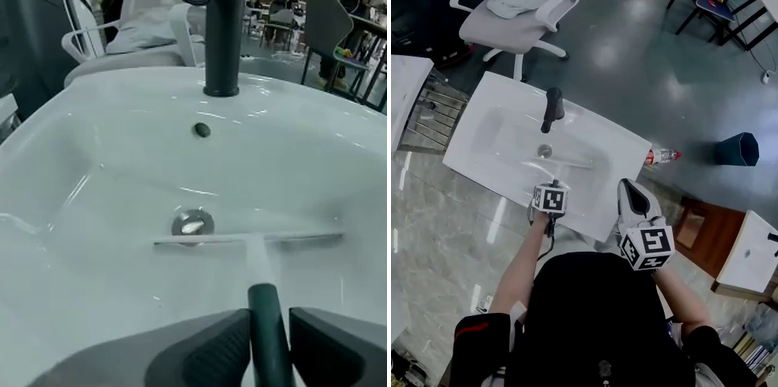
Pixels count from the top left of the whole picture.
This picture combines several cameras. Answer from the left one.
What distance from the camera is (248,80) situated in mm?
224

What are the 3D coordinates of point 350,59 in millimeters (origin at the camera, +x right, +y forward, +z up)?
(934, 777, 981)

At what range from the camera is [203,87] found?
0.230 metres

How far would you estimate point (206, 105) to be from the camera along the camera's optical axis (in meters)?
0.216

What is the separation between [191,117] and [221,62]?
0.235 ft

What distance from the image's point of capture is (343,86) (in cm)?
135.5

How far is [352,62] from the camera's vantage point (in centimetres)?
73.8

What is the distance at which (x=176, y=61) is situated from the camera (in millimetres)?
547

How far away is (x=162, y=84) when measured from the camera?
0.251 m

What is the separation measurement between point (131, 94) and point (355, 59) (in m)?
1.538

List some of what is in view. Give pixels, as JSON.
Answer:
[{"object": "squeegee", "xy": [248, 241]}, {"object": "drain", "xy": [192, 221]}]

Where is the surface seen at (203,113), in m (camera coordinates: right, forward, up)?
(0.008, 0.216, 0.095)

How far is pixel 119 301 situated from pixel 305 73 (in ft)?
5.581

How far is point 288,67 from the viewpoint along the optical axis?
5.859 feet
